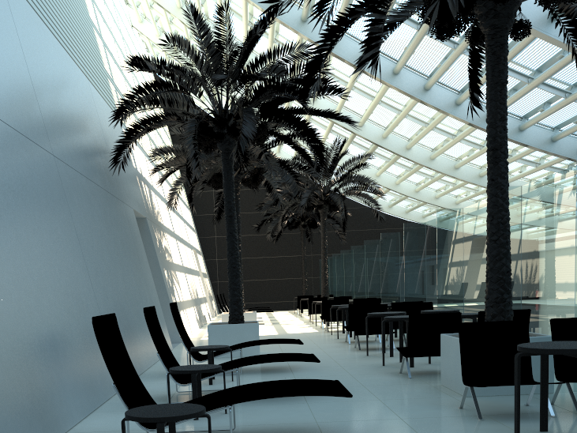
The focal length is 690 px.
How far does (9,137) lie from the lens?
7.67 meters

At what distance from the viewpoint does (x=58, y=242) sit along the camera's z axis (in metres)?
8.30

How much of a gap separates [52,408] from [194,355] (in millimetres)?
4470

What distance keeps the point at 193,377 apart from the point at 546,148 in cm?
1627

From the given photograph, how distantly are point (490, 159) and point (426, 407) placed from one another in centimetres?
306

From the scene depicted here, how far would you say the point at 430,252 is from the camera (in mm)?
15942

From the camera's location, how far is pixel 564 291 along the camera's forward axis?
918 cm

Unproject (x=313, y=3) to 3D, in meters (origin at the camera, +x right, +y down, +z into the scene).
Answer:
(0.63, -5.49, 20.15)

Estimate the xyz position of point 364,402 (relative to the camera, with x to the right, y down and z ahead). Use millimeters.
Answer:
(856, 2038, 7481)

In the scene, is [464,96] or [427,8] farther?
[464,96]

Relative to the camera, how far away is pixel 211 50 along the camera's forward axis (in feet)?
43.8

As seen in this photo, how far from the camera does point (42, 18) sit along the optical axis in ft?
38.6

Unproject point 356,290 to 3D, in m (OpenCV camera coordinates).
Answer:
(2.42, 2.60, 24.71)

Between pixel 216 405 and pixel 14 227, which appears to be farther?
pixel 14 227

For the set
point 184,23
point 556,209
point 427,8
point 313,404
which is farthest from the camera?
point 184,23

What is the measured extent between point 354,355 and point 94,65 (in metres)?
8.90

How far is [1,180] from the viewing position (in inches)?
272

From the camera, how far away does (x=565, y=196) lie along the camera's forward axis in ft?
30.6

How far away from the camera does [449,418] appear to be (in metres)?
6.43

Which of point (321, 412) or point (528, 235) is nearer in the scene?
point (321, 412)

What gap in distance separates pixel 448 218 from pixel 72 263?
24.9ft

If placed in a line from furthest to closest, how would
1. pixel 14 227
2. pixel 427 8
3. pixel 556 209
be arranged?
pixel 556 209, pixel 427 8, pixel 14 227

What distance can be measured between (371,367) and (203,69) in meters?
6.25
